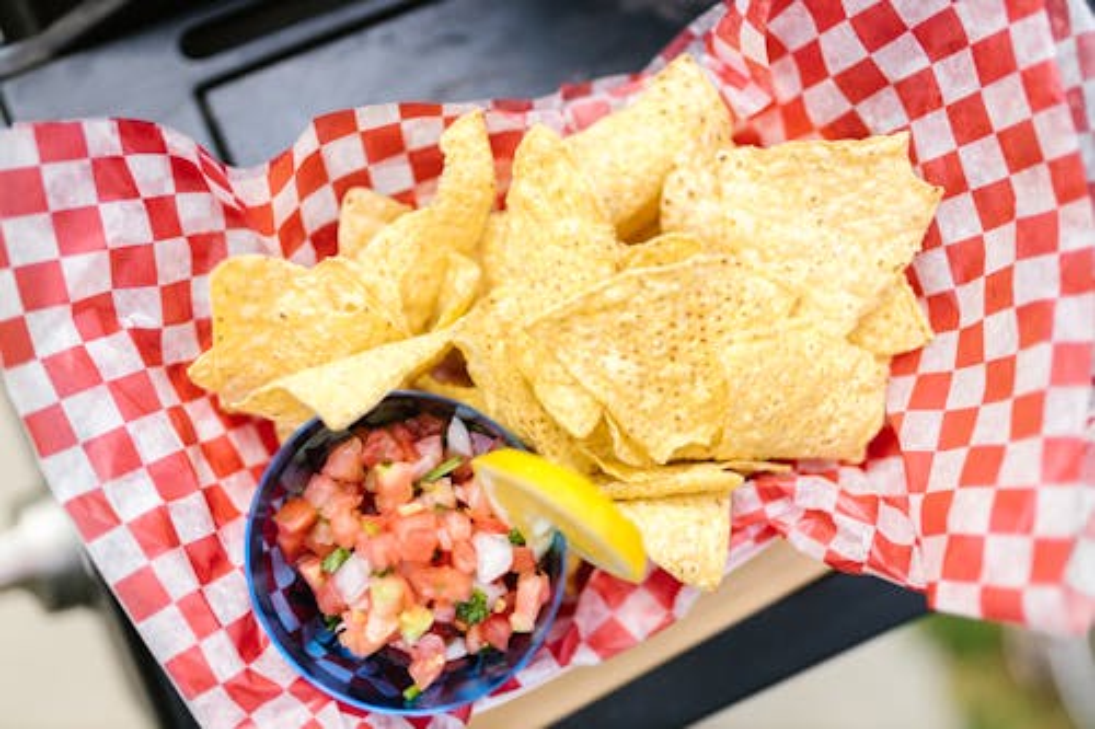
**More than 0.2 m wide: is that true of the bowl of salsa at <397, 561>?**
No.

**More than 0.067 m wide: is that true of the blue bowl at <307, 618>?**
Yes.

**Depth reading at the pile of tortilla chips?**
0.479 m.

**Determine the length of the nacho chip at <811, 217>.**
0.075 m.

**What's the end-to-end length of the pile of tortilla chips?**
0.194 m.

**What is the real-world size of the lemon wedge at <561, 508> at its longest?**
0.050 m.

